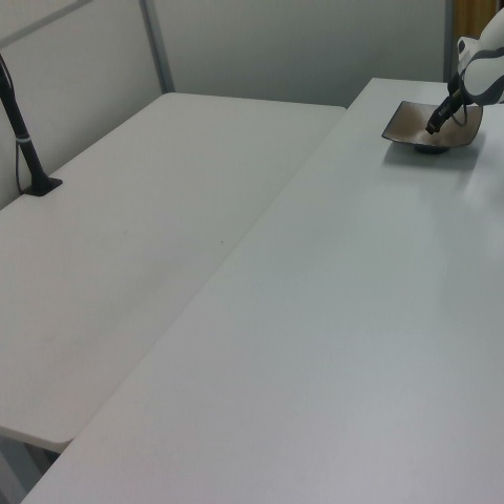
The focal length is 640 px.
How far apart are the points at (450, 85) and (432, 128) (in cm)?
12.8
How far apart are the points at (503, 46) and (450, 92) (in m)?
0.173
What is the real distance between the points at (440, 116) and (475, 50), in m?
0.162
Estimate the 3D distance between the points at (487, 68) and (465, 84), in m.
0.060
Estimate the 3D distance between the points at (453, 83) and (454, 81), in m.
0.005
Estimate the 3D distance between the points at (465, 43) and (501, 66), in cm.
23.2
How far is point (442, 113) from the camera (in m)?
1.418
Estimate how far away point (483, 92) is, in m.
1.207
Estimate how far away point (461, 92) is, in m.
1.388
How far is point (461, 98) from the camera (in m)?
1.397
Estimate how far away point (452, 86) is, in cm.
139.9
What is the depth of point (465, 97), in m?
1.392
